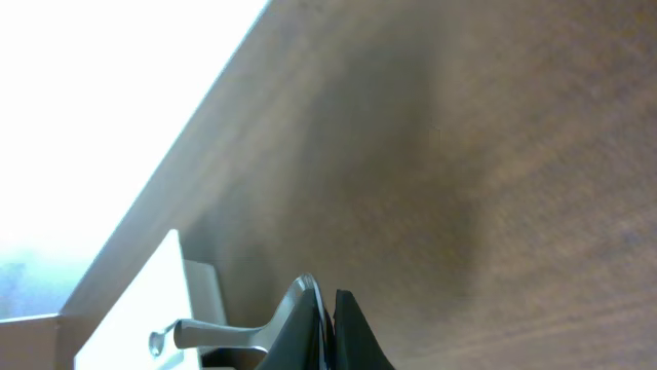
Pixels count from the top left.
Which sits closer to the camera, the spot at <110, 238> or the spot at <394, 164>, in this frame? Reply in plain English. Of the spot at <394, 164> and the spot at <110, 238>, the one nearer the lens is the spot at <394, 164>.
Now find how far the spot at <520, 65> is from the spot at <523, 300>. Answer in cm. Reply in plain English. Between the spot at <523, 300> and the spot at <520, 65>, the distance is 11.5 cm.
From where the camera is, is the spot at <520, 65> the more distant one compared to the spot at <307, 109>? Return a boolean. false
